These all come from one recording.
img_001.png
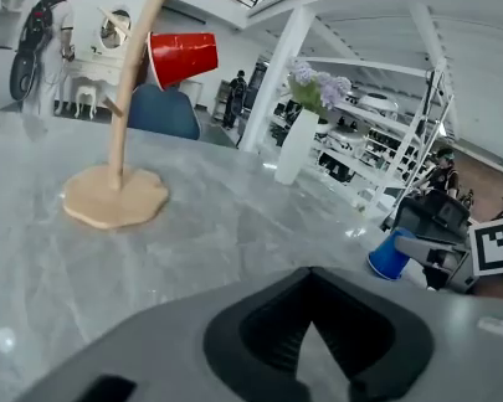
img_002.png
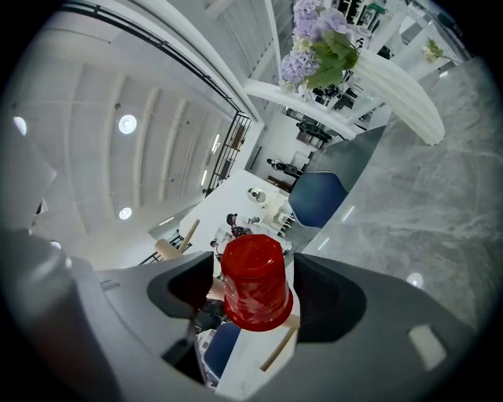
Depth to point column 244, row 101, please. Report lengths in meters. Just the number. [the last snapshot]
2.637

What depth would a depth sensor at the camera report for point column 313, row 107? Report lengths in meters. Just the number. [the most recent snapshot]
1.665

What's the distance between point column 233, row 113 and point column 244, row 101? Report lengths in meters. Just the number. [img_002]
4.223

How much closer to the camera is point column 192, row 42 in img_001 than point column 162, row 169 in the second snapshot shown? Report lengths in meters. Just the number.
5.031

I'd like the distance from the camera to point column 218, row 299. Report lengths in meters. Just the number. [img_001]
0.089

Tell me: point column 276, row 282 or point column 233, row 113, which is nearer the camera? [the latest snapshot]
point column 276, row 282

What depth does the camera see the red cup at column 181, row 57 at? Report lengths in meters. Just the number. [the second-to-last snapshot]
0.185

